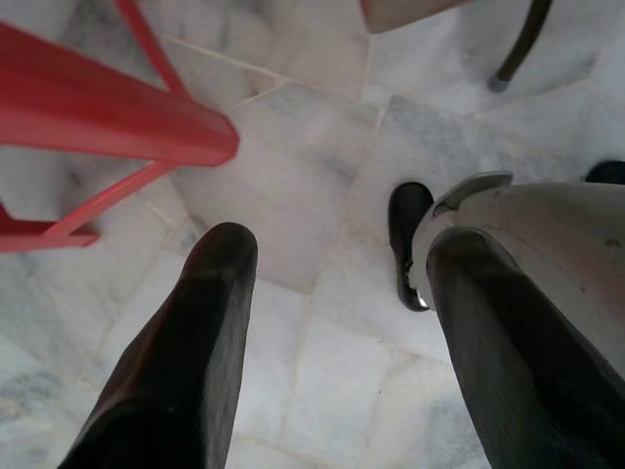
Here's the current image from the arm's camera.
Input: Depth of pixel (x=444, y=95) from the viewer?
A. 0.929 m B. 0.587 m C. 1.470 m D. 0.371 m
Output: B
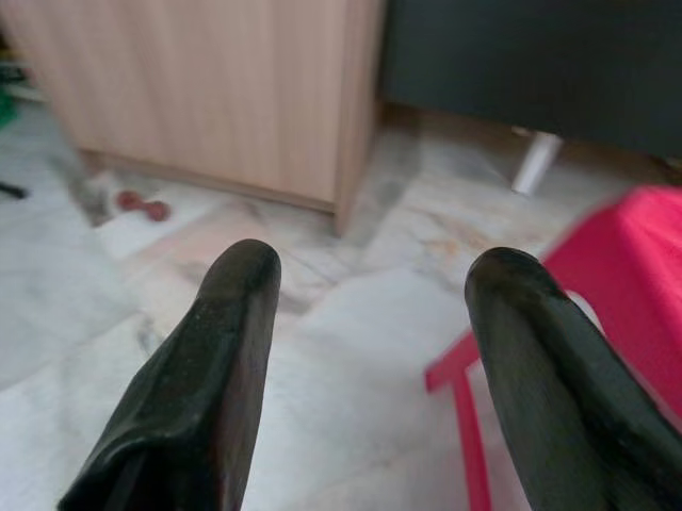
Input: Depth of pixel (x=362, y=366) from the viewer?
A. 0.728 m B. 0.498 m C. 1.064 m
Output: A
